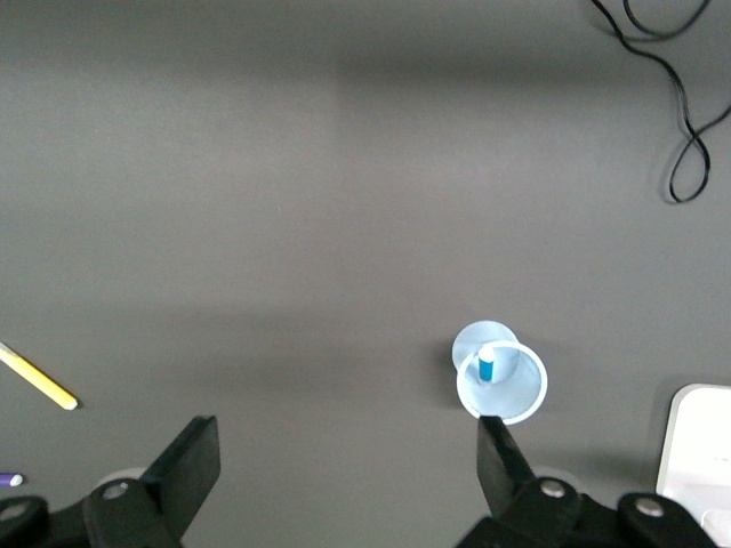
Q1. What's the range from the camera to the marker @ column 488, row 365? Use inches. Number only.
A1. 18.7

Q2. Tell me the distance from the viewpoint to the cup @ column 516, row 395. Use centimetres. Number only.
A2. 48.3

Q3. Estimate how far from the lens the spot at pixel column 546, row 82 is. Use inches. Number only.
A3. 19.3

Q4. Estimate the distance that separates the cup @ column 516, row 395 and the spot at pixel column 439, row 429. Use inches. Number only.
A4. 5.0

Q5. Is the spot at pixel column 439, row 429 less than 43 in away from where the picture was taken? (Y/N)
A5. Y

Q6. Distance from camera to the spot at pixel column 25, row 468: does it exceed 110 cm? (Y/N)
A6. N

